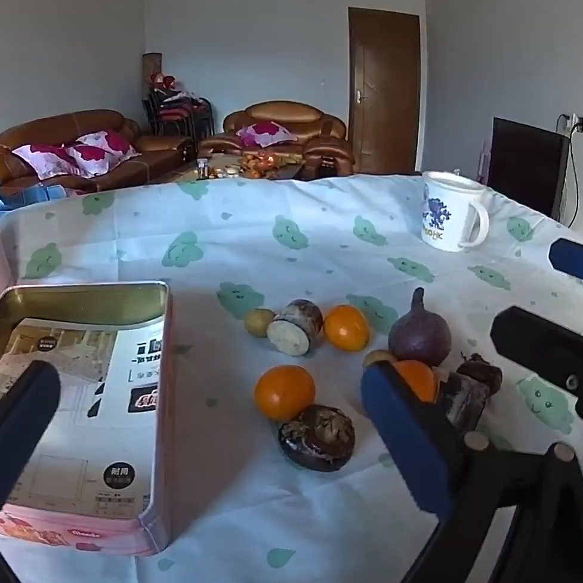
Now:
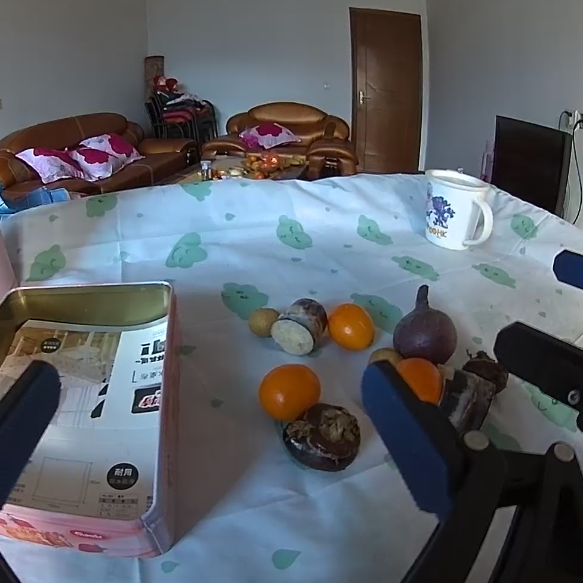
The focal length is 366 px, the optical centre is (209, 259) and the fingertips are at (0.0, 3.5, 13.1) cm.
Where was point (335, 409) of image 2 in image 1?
[330, 410]
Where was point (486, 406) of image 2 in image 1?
[480, 408]
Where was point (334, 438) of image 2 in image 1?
[329, 439]
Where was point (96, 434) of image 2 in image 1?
[92, 432]
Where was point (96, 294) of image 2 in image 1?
[93, 293]
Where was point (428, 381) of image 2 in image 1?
[424, 382]
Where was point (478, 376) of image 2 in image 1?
[472, 378]
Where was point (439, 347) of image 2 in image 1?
[434, 349]
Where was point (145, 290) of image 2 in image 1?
[141, 290]
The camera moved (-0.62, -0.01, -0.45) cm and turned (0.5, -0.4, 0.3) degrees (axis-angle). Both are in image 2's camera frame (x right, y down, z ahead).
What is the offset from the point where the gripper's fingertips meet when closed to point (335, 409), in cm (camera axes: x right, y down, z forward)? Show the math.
In image 1: (330, 410)
Lens distortion: too large to triangulate
Depth ≈ 18.9 cm
Right of the camera ≈ 7.3 cm
Down from the camera ≈ 8.6 cm
From the fingertips = (right, down, depth) − fingertips = (7.3, 8.6, 18.9) − (0.0, 3.5, 13.1) = (7.3, 5.1, 5.8) cm
Between the fingers? no
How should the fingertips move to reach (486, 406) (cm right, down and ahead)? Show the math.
In image 1: (480, 408)
Lens distortion: too large to triangulate
Depth ≈ 16.1 cm
Right of the camera ≈ 16.8 cm
Down from the camera ≈ 8.9 cm
From the fingertips = (right, down, depth) − fingertips = (16.8, 8.9, 16.1) − (0.0, 3.5, 13.1) = (16.8, 5.4, 3.0) cm
Between the fingers? no
